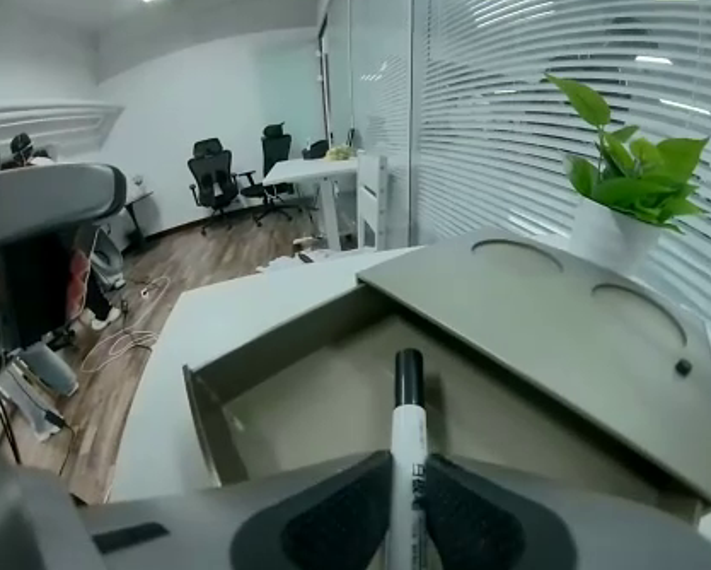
how far the marker at (404,444) from pixel (379,504) -> approx. 2.9 cm
How much larger is the depth of pixel (345,193) than that of the marker at (404,444)? -> approx. 228.5 cm
Let me check the distance from pixel (295,483) to pixel (239,488). -> approx. 1.8 cm
